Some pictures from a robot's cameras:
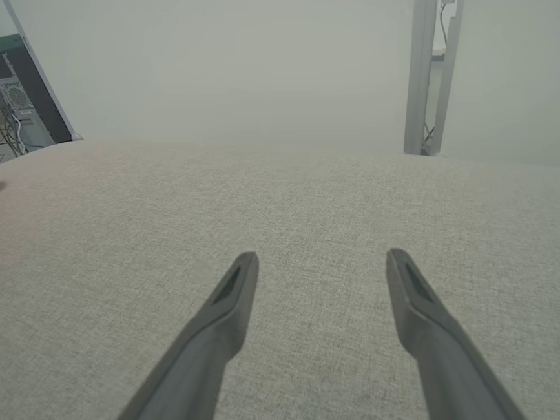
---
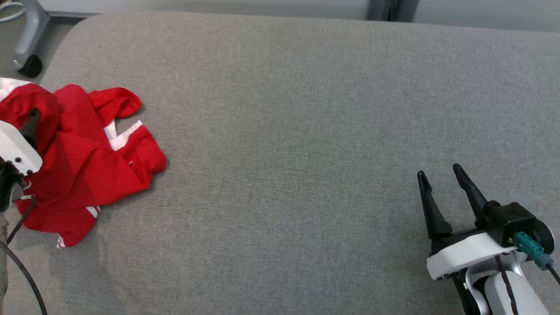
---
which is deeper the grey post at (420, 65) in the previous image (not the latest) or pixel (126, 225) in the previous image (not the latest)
grey post at (420, 65) in the previous image (not the latest)
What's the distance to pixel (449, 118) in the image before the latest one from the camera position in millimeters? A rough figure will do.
553
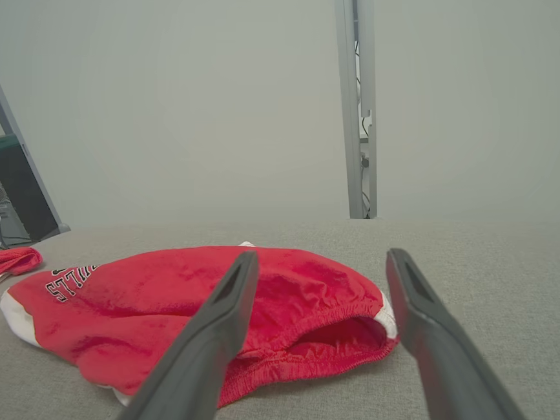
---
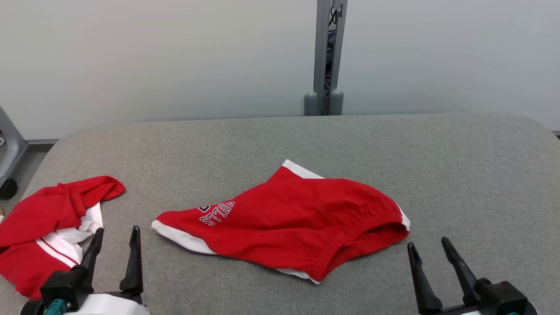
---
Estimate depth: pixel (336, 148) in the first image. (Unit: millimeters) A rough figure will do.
674
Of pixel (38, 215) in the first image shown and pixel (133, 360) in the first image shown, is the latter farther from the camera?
no
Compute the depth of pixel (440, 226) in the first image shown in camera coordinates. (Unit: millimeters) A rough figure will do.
213
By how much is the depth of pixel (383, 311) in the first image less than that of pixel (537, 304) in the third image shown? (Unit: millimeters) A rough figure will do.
93
